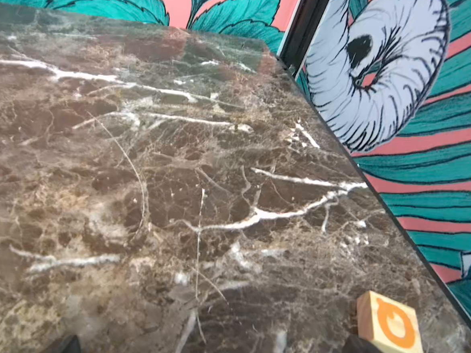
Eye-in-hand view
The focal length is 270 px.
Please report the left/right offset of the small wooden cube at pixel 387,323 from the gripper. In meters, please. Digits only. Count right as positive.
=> +0.105
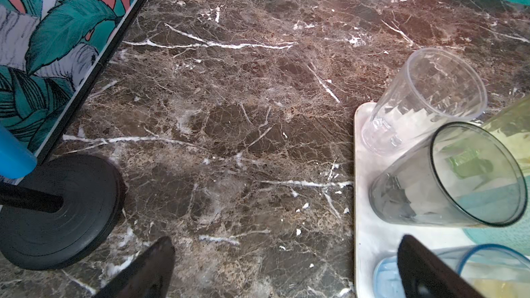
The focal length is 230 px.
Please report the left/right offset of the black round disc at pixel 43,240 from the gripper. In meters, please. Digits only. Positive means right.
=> -0.247
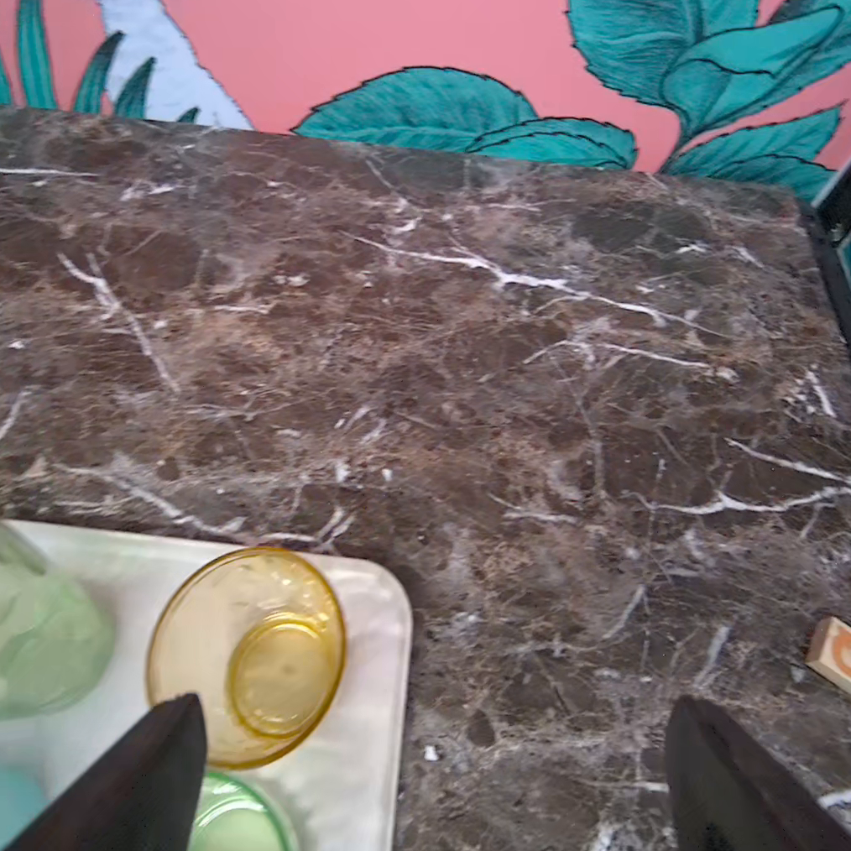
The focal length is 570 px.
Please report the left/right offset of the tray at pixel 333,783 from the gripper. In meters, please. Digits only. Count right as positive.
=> -0.052
